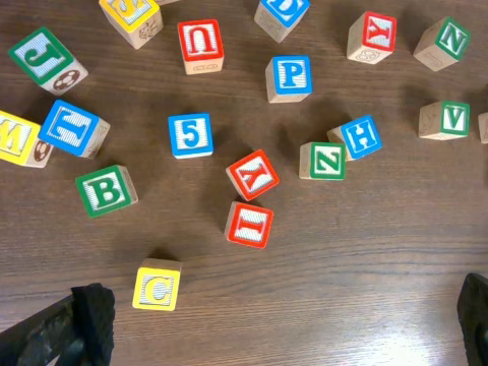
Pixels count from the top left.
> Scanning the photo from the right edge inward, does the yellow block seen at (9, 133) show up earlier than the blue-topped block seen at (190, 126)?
no
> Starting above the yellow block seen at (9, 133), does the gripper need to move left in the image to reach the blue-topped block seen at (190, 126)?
no
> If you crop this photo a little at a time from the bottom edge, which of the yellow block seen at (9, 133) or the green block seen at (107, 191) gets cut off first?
the green block
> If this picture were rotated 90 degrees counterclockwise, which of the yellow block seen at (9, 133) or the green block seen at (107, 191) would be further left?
the yellow block
